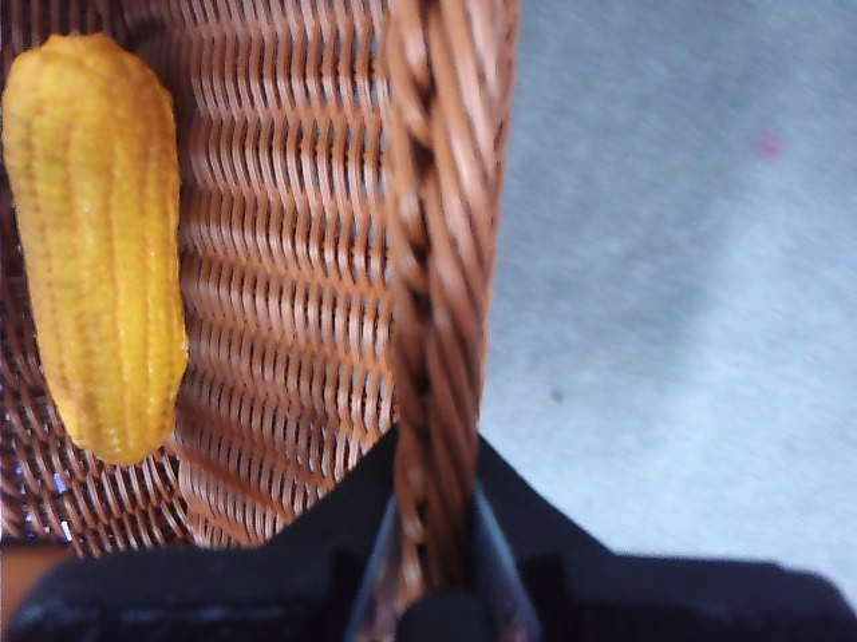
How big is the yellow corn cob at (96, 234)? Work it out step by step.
Actual size ≈ 13.3 cm
Edges: (80, 37), (116, 463)
Size in pixels = √((116 - 80)² + (463 - 37)²) = 428 px
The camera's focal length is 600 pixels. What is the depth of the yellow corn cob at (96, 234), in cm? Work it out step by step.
Depth = focal length · actual size / size in pixels = 600 · 13.3 / 428 = 18.6 cm
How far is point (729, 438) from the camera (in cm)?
27.2
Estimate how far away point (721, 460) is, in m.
0.28
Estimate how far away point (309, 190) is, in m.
0.17
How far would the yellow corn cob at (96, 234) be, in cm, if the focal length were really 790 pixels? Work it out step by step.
Depth = focal length · actual size / size in pixels = 790 · 13.3 / 428 = 24.5 cm
